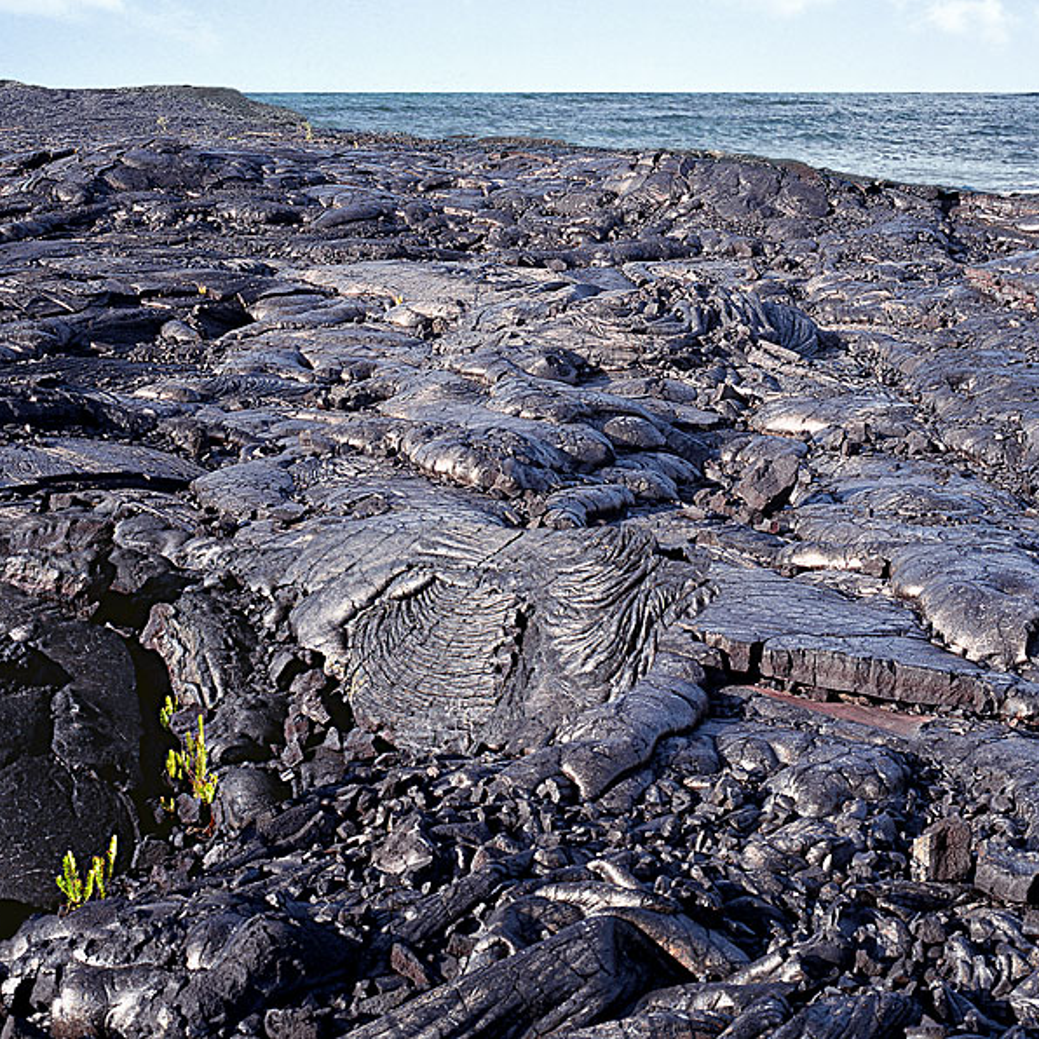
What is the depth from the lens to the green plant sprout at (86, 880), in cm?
402.0
